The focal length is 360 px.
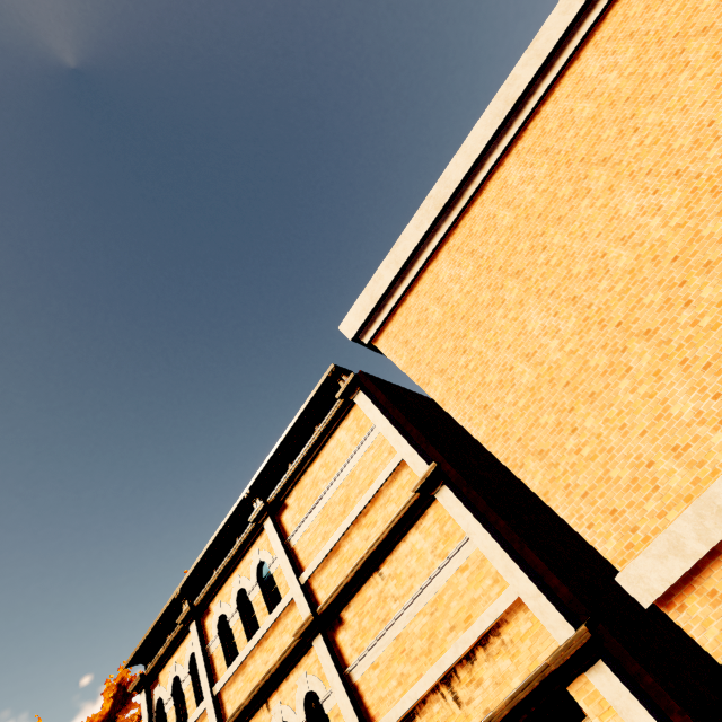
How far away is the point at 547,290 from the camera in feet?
20.6

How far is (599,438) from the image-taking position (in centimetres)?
523

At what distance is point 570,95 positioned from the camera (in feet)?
23.1

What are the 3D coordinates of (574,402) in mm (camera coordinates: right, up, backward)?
(3294, -634, -5562)

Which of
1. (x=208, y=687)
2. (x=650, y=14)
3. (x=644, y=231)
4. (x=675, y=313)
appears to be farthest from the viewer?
(x=208, y=687)

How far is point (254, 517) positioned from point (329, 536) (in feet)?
7.72

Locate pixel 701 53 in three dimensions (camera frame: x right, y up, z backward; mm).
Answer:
(5429, 4906, -5762)

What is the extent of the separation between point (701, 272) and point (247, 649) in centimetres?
1125

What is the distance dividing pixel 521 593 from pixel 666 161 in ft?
22.7

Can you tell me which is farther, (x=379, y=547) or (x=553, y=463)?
(x=379, y=547)

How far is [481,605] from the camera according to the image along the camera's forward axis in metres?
5.58

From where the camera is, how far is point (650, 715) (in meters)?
4.06

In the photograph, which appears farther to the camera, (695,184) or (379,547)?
(379,547)

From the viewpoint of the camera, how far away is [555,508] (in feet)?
17.5

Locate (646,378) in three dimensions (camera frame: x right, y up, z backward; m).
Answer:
(4.02, -0.25, -5.07)

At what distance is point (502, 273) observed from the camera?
22.7 feet

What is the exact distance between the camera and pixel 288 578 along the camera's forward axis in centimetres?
802

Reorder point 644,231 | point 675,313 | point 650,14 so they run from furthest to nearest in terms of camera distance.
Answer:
point 650,14
point 644,231
point 675,313

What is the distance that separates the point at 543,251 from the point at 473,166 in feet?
8.97

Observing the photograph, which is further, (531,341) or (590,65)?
(590,65)

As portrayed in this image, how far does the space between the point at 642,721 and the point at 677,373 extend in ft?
13.5

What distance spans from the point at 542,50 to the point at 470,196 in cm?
318

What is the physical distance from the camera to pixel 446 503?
621 cm
